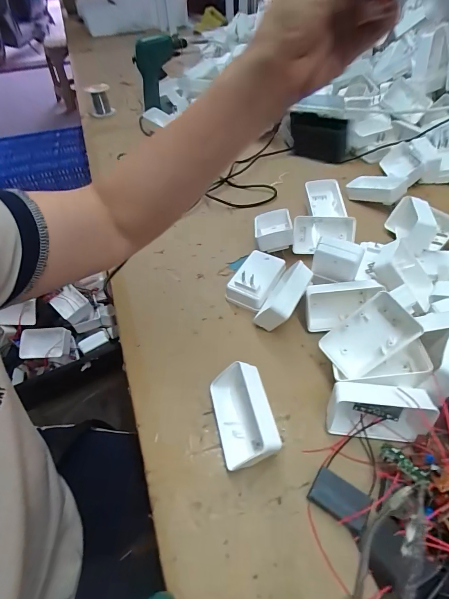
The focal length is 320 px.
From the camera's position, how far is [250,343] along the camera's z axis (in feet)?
1.316

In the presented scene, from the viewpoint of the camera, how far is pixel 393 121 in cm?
67.7

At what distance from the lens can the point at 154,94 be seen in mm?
820

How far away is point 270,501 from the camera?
293mm

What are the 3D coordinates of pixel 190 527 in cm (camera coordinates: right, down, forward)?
(-3.0, 20.0, 28.2)

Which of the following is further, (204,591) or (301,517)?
(301,517)

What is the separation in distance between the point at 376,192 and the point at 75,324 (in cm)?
61.7

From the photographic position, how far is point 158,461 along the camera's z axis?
0.315 metres

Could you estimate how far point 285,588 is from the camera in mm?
254

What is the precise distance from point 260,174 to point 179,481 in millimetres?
554

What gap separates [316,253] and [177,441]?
26.6 cm

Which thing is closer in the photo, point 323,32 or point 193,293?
point 323,32

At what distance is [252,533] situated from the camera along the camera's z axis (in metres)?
0.278

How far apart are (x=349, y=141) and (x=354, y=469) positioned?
23.92 inches

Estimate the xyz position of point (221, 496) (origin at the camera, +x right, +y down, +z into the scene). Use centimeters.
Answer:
(-0.2, 18.2, 29.6)

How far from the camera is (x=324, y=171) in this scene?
0.642 m

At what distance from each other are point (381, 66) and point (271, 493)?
94.9 cm

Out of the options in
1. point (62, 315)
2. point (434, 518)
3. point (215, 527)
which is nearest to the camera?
point (434, 518)

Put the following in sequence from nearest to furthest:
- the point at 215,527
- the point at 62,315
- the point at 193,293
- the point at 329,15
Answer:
the point at 329,15 < the point at 215,527 < the point at 193,293 < the point at 62,315

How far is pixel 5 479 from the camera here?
224mm

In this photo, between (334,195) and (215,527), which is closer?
(215,527)

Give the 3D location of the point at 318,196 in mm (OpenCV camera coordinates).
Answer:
(164, -180, 561)
